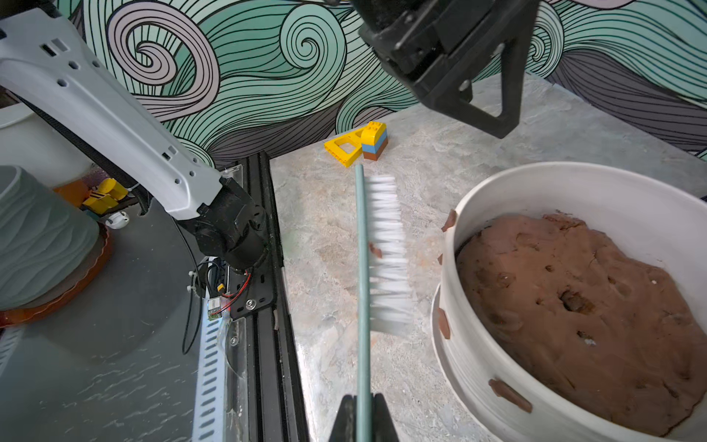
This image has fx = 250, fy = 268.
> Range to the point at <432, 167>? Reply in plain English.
44.9 cm from the camera.
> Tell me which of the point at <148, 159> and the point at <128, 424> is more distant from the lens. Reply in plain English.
The point at <128, 424> lies farther out.
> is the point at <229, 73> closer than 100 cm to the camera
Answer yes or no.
yes
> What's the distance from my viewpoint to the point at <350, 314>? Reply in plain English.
Roughly 34.4 cm.
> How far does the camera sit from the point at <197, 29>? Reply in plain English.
Roughly 44.2 cm.
